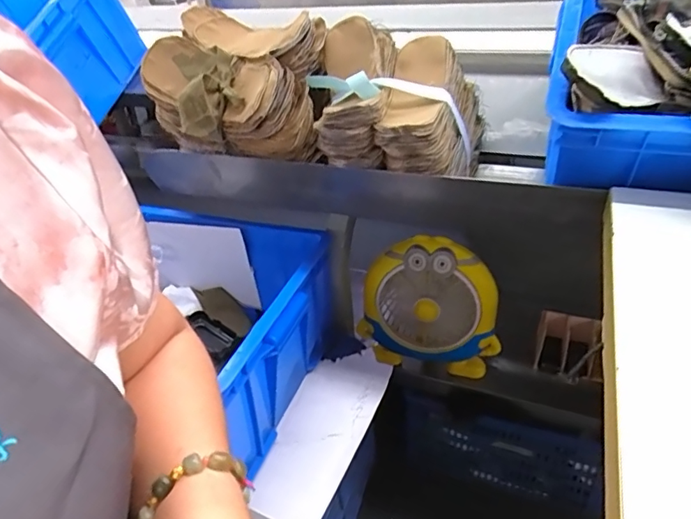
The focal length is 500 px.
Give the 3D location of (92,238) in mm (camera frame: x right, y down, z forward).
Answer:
(-117, -10, 231)

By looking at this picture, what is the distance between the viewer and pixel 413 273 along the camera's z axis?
91.5 cm

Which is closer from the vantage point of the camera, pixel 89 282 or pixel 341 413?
pixel 89 282

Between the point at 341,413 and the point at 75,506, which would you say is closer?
the point at 75,506

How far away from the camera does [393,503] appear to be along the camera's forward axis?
1022mm

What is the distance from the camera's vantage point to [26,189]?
0.214 metres

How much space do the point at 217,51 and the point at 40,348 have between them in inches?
20.25

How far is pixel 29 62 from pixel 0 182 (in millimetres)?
53

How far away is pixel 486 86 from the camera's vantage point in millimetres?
781

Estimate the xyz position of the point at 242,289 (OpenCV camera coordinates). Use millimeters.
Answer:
(-182, 54, 883)

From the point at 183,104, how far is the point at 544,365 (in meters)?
0.786

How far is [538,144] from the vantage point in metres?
0.712

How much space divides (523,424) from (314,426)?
418mm

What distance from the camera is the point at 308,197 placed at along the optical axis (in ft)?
2.362

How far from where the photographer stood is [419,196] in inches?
25.08

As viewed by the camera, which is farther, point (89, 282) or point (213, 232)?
point (213, 232)

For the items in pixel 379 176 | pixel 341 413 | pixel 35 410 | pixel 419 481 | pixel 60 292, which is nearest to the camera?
pixel 35 410

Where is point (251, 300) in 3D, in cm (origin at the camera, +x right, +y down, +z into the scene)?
(-16.9, 7.4, 89.3)

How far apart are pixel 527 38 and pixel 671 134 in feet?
1.549

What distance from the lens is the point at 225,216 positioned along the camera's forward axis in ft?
2.687

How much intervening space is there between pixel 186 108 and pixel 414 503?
87.1 centimetres

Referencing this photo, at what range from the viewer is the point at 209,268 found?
2.848 ft

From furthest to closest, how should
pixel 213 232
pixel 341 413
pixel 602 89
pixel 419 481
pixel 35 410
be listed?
pixel 419 481, pixel 213 232, pixel 341 413, pixel 602 89, pixel 35 410
